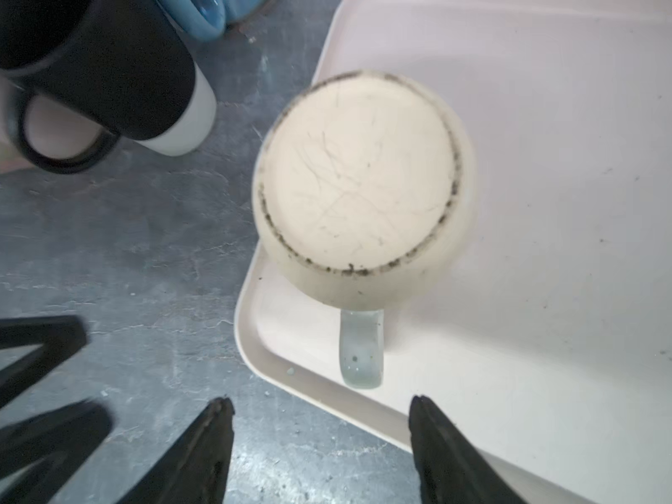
Input: Write the position of the handle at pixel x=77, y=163 relative to the camera as x, y, z, in mm, using the axes x right, y down, z forward.
Output: [-164, -55, 188]
Input: Taking the point where the gripper's fingers meet when closed as the origin, give the x, y, z location of the mug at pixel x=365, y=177 in mm along the camera axes, x right, y down, z forward.
Output: [16, -73, 1]
